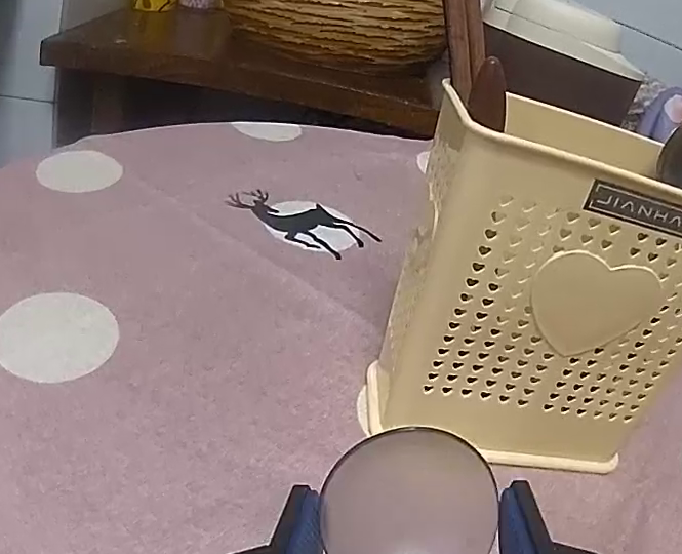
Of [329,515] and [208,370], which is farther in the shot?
[208,370]

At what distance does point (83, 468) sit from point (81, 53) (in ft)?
2.31

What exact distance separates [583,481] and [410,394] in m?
0.10

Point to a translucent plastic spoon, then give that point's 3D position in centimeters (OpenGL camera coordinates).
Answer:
[411, 545], at (1.2, -4.9, -10.8)

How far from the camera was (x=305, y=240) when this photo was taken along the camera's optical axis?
0.42 metres

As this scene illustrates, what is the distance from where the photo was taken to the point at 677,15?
108.0 cm

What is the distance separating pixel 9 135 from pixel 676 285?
98.8 cm

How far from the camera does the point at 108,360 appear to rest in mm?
289

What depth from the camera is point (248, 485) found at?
0.24 meters

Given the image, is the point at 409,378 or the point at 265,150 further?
the point at 265,150

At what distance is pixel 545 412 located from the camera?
267 mm

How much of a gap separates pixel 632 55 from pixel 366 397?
45.00 inches

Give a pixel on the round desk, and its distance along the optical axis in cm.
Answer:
(165, 432), 26.0 cm

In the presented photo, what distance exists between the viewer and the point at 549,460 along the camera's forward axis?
11.13 inches

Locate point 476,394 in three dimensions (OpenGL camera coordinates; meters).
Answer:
(0.058, -0.050, -0.263)

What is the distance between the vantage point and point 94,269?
349mm

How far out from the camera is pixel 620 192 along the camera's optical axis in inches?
8.02

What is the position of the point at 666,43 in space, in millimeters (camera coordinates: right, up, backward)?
(652, 501, -1114)

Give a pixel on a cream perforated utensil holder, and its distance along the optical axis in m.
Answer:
(565, 309), 0.232 m

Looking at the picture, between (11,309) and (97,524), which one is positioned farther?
(11,309)
